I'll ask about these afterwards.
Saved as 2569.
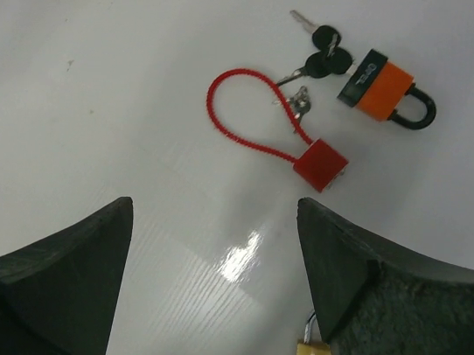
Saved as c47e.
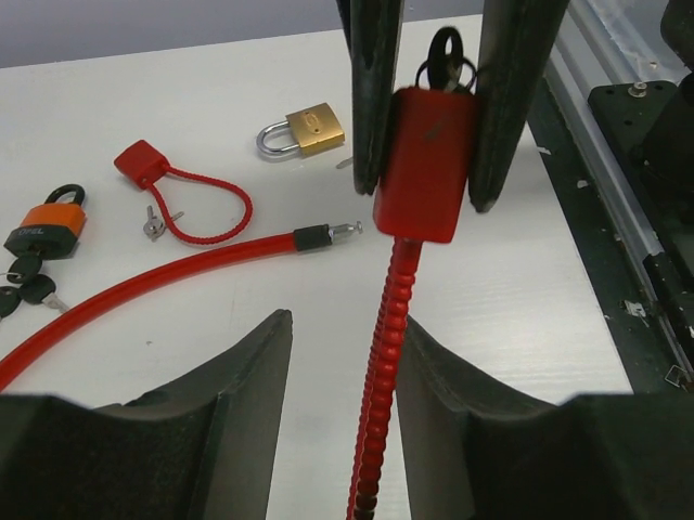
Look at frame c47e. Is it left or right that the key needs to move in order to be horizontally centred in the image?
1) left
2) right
2
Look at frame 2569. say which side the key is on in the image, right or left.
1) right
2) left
1
